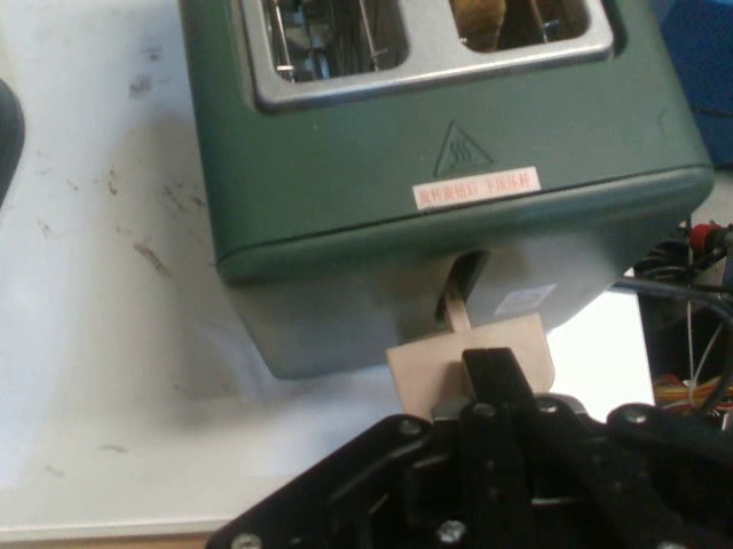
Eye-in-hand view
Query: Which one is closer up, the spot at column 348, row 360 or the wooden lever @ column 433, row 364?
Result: wooden lever @ column 433, row 364
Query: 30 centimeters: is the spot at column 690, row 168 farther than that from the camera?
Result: no
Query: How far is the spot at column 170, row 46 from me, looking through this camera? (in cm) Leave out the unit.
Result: 36.1
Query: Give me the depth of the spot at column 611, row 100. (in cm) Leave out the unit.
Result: 17.6
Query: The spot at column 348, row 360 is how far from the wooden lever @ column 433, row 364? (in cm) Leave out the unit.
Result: 9.1
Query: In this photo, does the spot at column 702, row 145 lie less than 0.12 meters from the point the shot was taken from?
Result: no
